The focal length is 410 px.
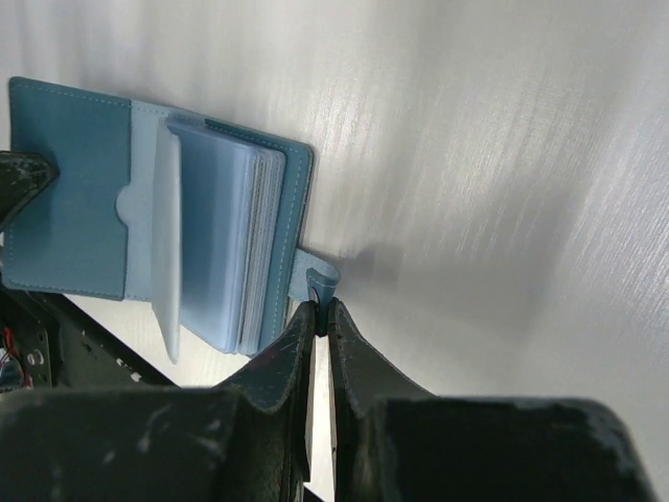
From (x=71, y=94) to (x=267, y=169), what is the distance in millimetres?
110

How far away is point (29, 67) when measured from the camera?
0.836ft

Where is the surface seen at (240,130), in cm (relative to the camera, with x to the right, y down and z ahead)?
(-3.8, -5.1, 16.7)

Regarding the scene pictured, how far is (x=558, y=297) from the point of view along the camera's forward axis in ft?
0.39

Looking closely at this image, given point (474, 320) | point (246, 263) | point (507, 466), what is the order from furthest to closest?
point (246, 263), point (474, 320), point (507, 466)

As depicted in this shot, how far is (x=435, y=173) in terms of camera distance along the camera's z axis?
0.13 metres

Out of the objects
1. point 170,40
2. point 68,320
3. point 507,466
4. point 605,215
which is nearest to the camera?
point 507,466

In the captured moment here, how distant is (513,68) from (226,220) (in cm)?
10.9

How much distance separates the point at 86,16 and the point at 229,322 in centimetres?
18.0

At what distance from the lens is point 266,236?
0.16 metres

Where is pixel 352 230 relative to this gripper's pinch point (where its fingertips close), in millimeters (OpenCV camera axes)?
(11, -29, 4)

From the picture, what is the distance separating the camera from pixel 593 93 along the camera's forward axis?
10.5 cm

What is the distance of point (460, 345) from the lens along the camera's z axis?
5.53 inches

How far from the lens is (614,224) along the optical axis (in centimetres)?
10.8

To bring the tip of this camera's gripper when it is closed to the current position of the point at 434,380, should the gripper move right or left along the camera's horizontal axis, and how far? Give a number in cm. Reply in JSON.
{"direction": "right", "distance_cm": 4.0}

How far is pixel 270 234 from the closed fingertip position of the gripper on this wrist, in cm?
3.7

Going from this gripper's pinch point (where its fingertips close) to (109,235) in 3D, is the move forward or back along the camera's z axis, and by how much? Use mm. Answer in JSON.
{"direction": "forward", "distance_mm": 53}

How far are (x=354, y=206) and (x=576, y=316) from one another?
0.08 meters

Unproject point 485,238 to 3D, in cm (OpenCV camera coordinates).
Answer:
(4.7, -0.5, 12.8)

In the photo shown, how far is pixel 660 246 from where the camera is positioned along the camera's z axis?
104mm

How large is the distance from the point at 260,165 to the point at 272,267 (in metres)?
0.04

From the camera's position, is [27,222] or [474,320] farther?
[27,222]

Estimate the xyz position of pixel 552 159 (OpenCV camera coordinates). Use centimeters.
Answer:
(6.1, -2.6, 11.3)

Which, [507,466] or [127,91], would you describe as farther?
[127,91]

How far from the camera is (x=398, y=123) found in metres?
0.13

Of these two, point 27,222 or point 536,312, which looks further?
point 27,222

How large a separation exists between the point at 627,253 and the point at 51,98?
0.764ft
